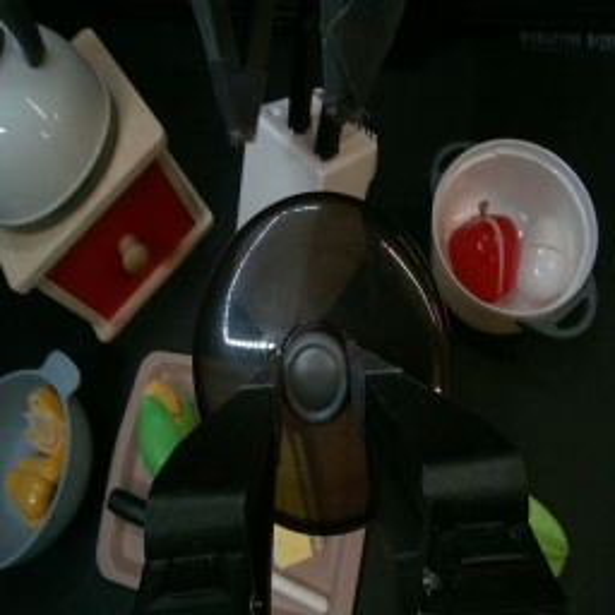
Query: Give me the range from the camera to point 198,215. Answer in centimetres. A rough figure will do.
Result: 38 cm
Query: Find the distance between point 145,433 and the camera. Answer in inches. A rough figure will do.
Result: 12 in
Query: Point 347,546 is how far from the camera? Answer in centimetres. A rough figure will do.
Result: 28 cm
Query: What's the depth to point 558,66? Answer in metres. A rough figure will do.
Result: 0.39 m
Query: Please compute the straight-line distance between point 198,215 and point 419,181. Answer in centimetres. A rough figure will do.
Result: 22 cm
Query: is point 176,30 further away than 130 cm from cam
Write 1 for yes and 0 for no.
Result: 0
